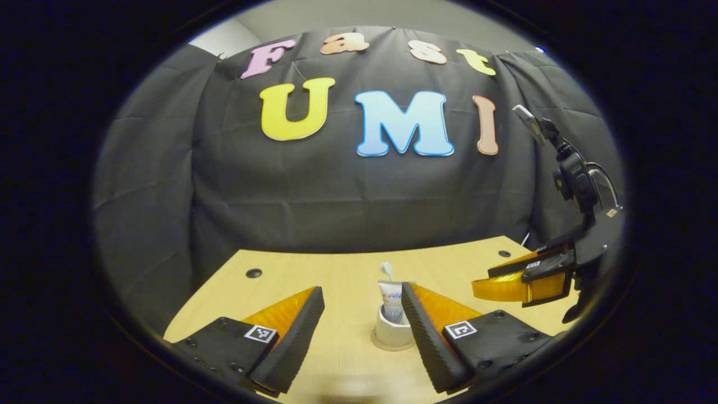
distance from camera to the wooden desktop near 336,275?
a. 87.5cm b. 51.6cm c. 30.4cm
b. 51.6cm
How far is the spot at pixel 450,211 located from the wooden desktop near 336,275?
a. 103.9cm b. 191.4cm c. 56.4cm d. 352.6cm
c. 56.4cm
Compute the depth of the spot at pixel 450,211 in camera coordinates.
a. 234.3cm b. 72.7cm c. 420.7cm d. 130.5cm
b. 72.7cm
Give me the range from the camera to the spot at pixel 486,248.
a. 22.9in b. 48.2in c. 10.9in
a. 22.9in
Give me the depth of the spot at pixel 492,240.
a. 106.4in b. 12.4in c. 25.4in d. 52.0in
c. 25.4in
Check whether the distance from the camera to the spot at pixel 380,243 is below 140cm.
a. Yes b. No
a. Yes
